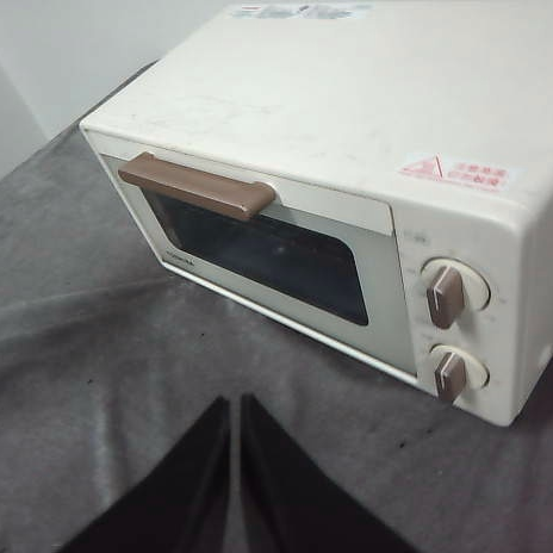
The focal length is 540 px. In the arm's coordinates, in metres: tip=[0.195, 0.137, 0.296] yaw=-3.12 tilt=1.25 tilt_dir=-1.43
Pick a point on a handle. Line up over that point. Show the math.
Handle: pixel (229, 197)
Spot straight below the gripper: below the image
Error right in the image ≈ -0.029 m
Error up in the image ≈ 0.224 m
Image right, in the arm's axes = (cos(yaw), sin(yaw)) = (cos(-3.12), sin(-3.12)) = (-1.000, -0.022)
Image up, in the arm's axes = (-sin(yaw), cos(yaw)) = (0.022, -1.000)
Move = error right × image right + error up × image up = -0.029 × (-1.000, -0.022) + 0.224 × (0.022, -1.000) = (0.034, -0.223) m
Target = tip + move = (0.195, 0.137) + (0.034, -0.223) = (0.229, -0.086) m
Length of the move = √(0.034² + (-0.223)²) = 0.226 m
Lined up already (within 0.02 m)? 0.226 ≥ 0.02, so no
